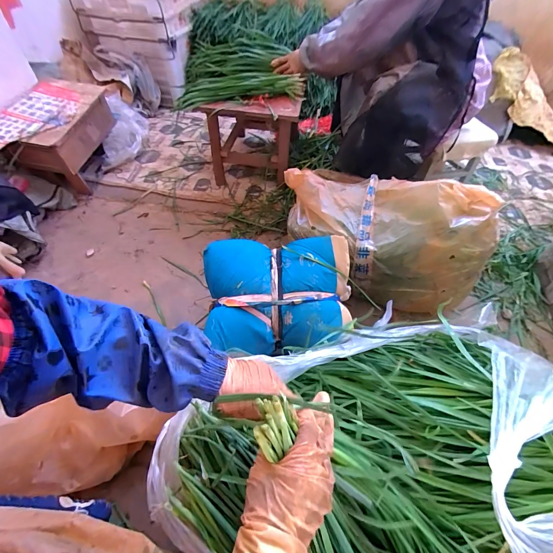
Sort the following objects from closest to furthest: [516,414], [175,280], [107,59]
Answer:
[516,414] → [175,280] → [107,59]

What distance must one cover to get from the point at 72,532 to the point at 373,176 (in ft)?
3.071

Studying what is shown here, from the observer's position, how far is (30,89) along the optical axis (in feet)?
3.474

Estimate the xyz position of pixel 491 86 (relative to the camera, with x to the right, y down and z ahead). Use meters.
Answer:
(1.018, -0.901, 1.372)

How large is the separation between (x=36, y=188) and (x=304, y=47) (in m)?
1.116

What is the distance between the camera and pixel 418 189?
2.451 feet

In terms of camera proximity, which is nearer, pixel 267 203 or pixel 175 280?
pixel 175 280

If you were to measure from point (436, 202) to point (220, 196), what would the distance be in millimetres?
816

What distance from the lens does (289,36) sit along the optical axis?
4.579 feet

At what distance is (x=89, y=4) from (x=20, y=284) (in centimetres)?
159.6

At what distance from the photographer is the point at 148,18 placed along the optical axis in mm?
1204

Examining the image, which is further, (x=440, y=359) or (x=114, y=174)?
(x=114, y=174)

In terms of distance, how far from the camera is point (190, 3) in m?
1.425

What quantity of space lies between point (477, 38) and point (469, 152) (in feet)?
1.146

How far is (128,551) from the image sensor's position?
1.109 feet

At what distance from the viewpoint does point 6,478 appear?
0.497 meters

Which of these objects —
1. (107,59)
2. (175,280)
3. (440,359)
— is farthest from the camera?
(107,59)

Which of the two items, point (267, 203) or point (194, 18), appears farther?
point (194, 18)

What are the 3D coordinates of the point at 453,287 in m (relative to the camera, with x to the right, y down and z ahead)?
(0.487, 0.030, 0.799)

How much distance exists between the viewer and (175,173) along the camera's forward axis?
4.108 ft

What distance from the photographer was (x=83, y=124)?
1.054m

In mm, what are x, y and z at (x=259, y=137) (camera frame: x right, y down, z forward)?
(-85, -691, 1443)

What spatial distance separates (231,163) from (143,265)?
56.4 centimetres
